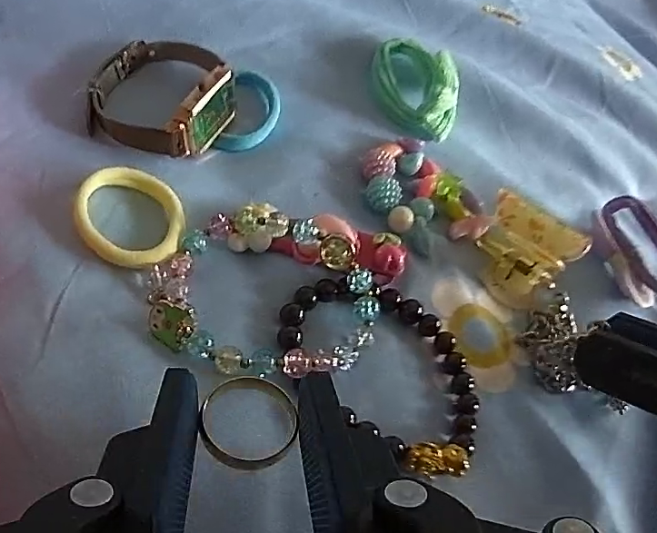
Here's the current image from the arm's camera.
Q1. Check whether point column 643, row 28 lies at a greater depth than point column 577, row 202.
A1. yes

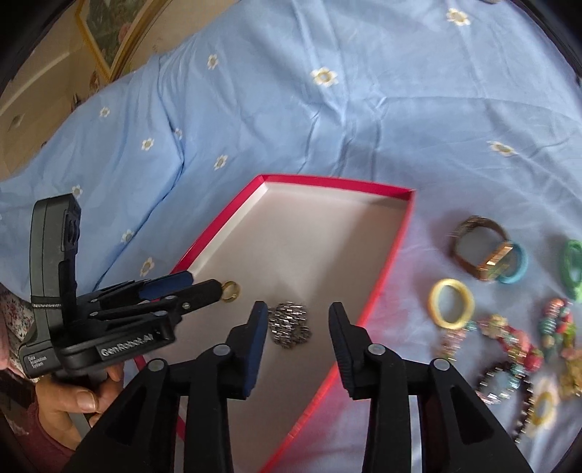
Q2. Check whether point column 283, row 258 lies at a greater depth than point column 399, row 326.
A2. yes

